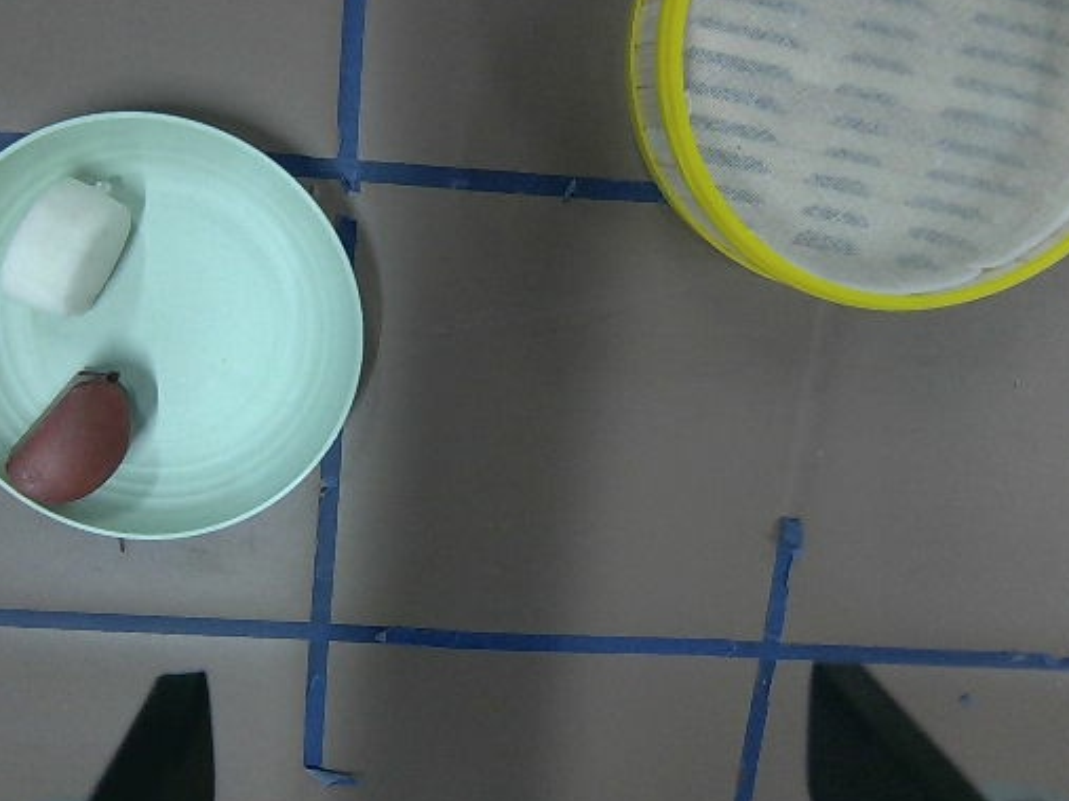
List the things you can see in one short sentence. There is a pale green plate holding a white blocky item and a reddish-brown rounded item, a round yellow-rimmed container, blue tape on a grey-brown surface, and two dark gripper fingers.
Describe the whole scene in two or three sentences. A pale green round dish on the left holds a white blocky item and a reddish-brown item with a curved side. At the top right is a round object with a yellow rim and a whitish, dark-streaked sheet inside it. The surface underneath is grey-brown and marked with lines of blue tape, and two dark gripper fingers show at the bottom.
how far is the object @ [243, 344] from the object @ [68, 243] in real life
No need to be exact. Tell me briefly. Roughly 9 cm in a straight line.
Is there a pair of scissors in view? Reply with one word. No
